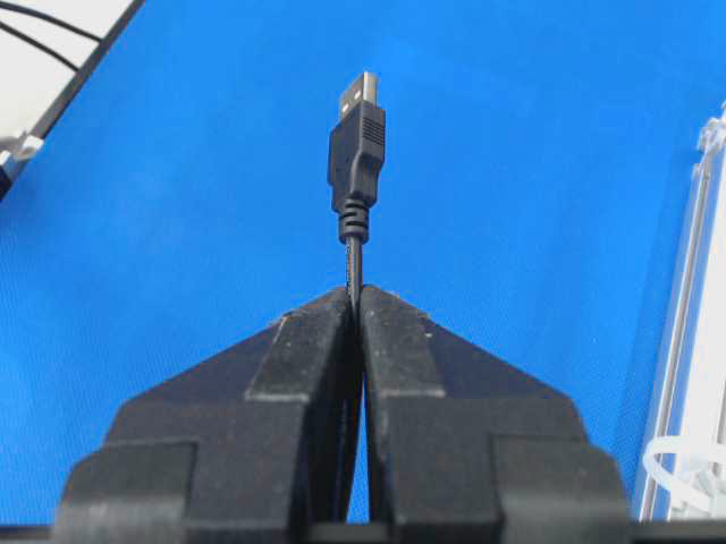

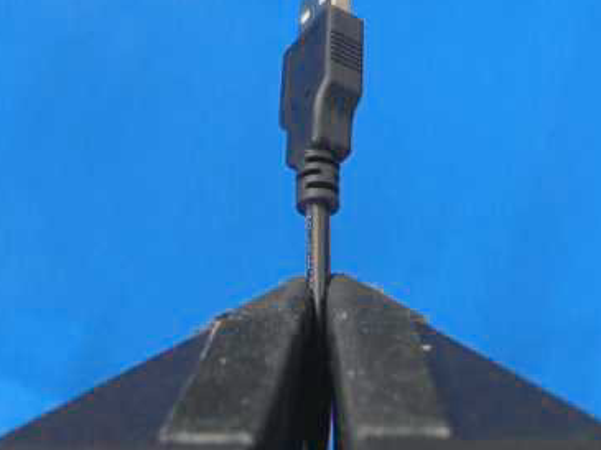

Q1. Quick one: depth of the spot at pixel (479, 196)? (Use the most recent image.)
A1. 26.7 cm

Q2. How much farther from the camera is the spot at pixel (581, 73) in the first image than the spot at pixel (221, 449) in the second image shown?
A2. 24.3 cm

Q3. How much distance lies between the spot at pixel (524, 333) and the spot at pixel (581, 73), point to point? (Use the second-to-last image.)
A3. 13.6 cm

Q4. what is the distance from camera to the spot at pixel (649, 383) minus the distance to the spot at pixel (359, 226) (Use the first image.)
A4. 11.9 cm

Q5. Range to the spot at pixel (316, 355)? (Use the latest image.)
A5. 14.0 cm

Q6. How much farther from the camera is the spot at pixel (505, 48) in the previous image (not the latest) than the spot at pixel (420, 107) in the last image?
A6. 5.9 cm

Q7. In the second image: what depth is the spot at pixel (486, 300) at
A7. 25.5 cm

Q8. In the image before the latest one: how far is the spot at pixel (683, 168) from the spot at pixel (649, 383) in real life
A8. 10.3 cm

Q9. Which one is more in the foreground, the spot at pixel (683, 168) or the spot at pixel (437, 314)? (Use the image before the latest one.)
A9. the spot at pixel (437, 314)

